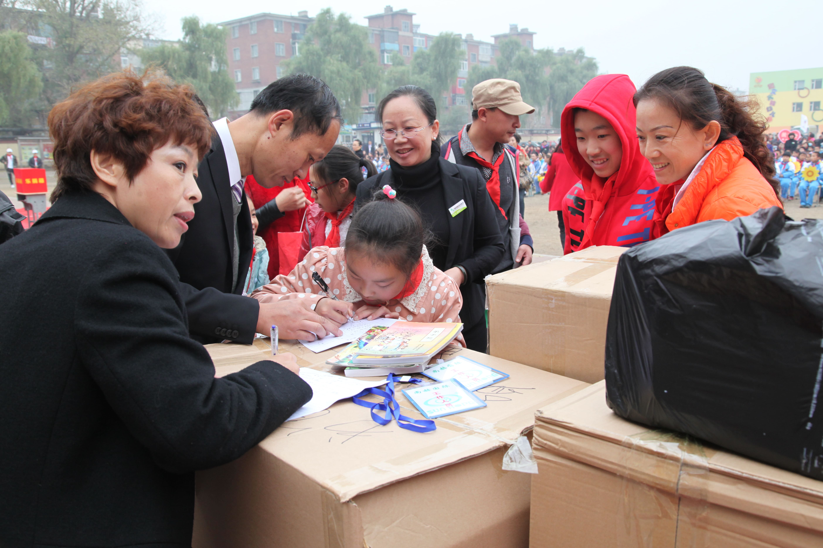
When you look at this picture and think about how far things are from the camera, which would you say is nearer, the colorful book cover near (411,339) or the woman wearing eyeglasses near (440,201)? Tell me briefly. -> Looks like the colorful book cover.
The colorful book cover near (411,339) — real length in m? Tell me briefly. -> Probably 0.21 m.
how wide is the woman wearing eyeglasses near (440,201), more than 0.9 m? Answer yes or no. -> no
